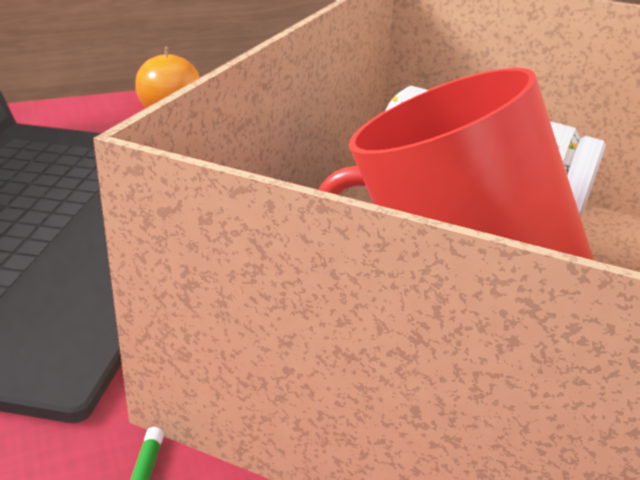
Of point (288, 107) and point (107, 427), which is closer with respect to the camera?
point (107, 427)

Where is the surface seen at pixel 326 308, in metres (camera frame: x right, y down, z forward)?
(0.003, 0.029, 0.316)

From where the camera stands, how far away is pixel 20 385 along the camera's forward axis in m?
0.419

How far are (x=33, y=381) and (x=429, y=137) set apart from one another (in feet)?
0.842

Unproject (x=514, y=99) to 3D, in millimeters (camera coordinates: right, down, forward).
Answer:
(83, -60, 323)

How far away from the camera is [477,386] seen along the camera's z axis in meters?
0.302

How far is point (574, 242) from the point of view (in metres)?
0.352

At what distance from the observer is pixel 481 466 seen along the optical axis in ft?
1.055

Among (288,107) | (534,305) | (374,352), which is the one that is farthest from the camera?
(288,107)

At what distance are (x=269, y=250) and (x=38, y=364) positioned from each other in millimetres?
197

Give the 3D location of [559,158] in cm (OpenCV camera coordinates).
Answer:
(11.0, -3.8, 34.9)

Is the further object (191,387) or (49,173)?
(49,173)

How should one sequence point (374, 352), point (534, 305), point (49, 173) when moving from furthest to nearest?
point (49, 173) → point (374, 352) → point (534, 305)

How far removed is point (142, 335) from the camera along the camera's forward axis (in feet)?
1.230

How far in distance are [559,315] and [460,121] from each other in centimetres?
16.0

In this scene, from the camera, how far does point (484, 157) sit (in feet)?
1.053

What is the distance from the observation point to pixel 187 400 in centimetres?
38.5

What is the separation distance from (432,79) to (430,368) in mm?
393

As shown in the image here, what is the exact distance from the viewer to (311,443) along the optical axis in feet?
1.182

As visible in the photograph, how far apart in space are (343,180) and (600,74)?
0.309 m

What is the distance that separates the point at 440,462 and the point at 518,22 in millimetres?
391

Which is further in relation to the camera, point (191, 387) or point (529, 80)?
point (191, 387)

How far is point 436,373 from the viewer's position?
30.8 cm
